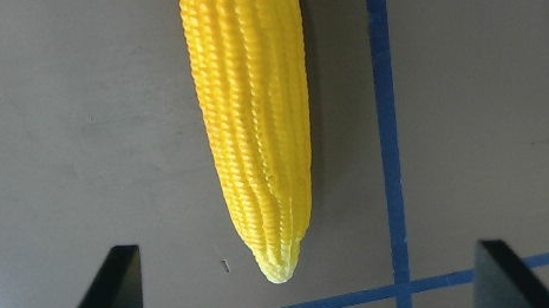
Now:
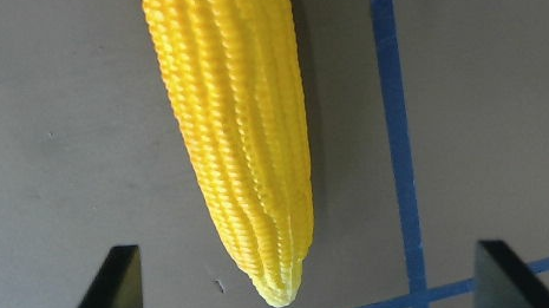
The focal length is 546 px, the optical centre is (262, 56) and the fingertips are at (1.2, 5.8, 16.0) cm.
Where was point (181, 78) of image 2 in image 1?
[208, 74]
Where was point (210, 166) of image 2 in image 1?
[227, 150]
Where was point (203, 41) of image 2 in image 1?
[229, 44]
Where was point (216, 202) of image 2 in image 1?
[230, 182]
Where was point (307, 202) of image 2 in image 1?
[307, 188]
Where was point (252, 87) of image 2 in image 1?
[267, 85]
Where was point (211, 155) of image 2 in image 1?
[229, 140]
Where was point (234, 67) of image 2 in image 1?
[253, 67]
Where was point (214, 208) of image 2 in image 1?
[227, 187]
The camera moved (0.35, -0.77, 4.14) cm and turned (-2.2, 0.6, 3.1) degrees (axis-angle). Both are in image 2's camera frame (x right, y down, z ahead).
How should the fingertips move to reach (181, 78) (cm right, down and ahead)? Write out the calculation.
Same point in image 1: (208, 74)
Lens distortion: small
With the camera's turn undone = (208, 74) rotated by (2.2, -0.6, -3.1) degrees = (203, 56)
Shift in x = 203 - 181 = 22 px
Pixels from centre = 203 - 262 = -59 px
Depth = (focal length * move right - pixels from centre * move ahead) / shift = (546 * 0.35 - (-59) * 4.14) / 22 = (191.1 - (-244.26)) / 22 = 435.36 / 22 = 19.8 cm
Right of the camera = (x - centre x) * depth / focal length = (181 - 262) * 19.8 / 546 = -2.9 cm
Down from the camera = (y - centre y) * depth / focal length = (78 - 56) * 19.8 / 546 = 0.8 cm
Offset = (right, down, depth) - fingertips = (-2.9, 0.8, 19.8) - (1.2, 5.8, 16.0) = (-4.1, -5.0, 3.8) cm
If I closed now, would that point be between the fingertips? no
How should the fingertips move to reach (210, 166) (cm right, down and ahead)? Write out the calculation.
Same point in image 1: (227, 150)
Lens distortion: small
With the camera's turn undone = (227, 150) rotated by (2.2, -0.6, -3.1) degrees = (226, 131)
Shift in y = 131 - 166 = -35 px
Pixels from centre = 131 - 56 = 75 px
Depth = (focal length * move down - pixels from centre * move ahead) / shift = (546 * (-0.77) - 75 * 4.14) / (-35) = (-420.42 - 310.5) / (-35) = -730.92 / (-35) = 20.9 cm
Right of the camera = (x - centre x) * depth / focal length = (210 - 262) * 20.9 / 546 = -2.0 cm
Down from the camera = (y - centre y) * depth / focal length = (166 - 56) * 20.9 / 546 = 4.2 cm
Offset = (right, down, depth) - fingertips = (-2.0, 4.2, 20.9) - (1.2, 5.8, 16.0) = (-3.2, -1.6, 4.9) cm
If I closed now, would that point be between the fingertips? no
